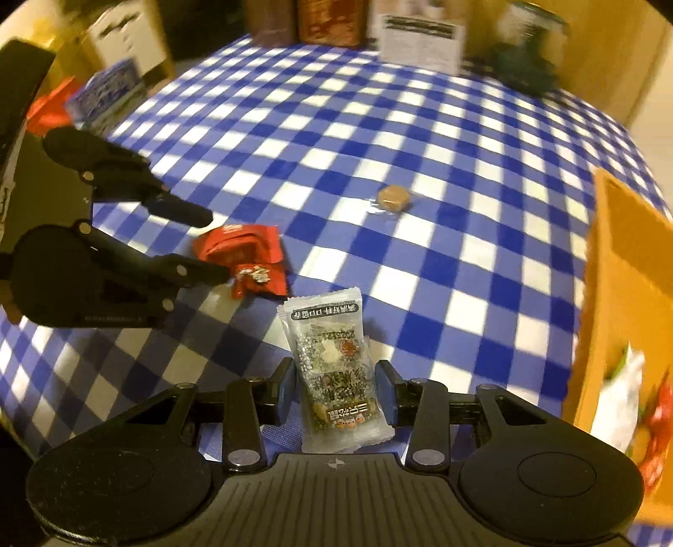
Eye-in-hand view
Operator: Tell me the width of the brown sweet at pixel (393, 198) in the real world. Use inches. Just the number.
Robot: 1.0
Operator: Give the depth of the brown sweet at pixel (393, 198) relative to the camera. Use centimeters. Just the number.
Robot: 23.5
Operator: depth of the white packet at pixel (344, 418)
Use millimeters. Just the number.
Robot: 126
